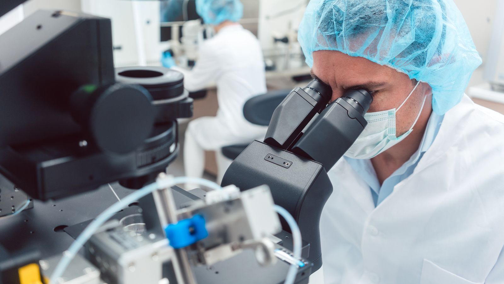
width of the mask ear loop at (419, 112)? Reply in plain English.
To fit around the mask ear loop at (419, 112), the fingers should spread 0.5 centimetres.
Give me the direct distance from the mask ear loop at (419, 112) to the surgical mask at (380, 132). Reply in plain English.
The mask ear loop at (419, 112) and the surgical mask at (380, 132) are 7.3 centimetres apart.
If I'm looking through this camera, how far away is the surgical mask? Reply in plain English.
From the lens, the surgical mask is about 89.1 centimetres away.
